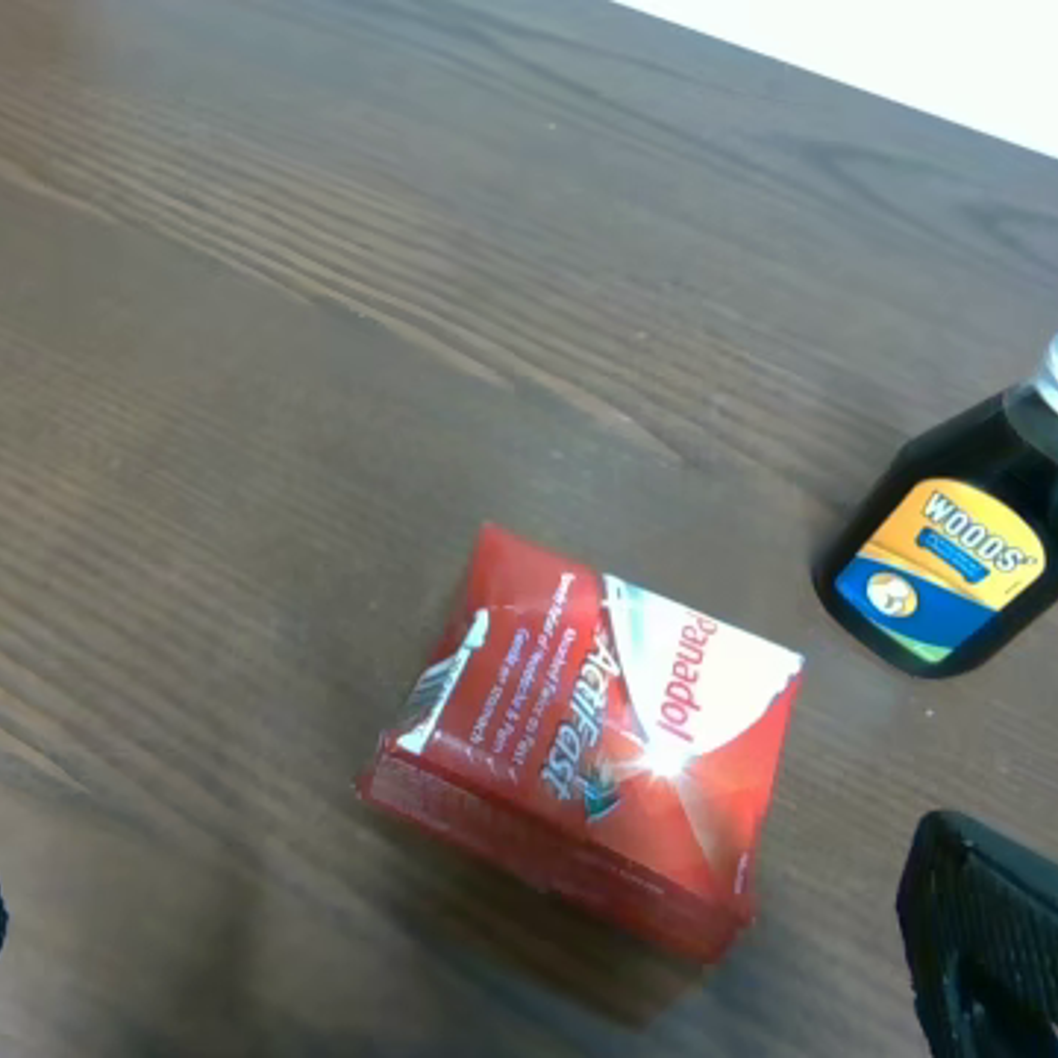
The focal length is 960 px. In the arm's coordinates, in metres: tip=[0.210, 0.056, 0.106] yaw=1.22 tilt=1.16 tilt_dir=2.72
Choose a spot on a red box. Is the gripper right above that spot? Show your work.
Red box: pixel (595, 739)
Going straight down, the gripper lands: below the image
Offset right in the image ≈ 0.052 m
Offset up in the image ≈ 0.063 m
Image right, in the arm's axes = (cos(yaw), sin(yaw)) = (cos(1.22), sin(1.22)) = (0.344, 0.939)
Image up, in the arm's axes = (-sin(yaw), cos(yaw)) = (-0.939, 0.344)
Move = offset right × image right + offset up × image up = 0.052 × (0.344, 0.939) + 0.063 × (-0.939, 0.344) = (-0.041, 0.070) m
New position = tip + move = (0.210, 0.056) + (-0.041, 0.070) = (0.169, 0.126) m
Length of the move = √((-0.041)² + 0.070²) = 0.081 m
Lined up (within 0.02 m)? 0.081 ≥ 0.02, so no
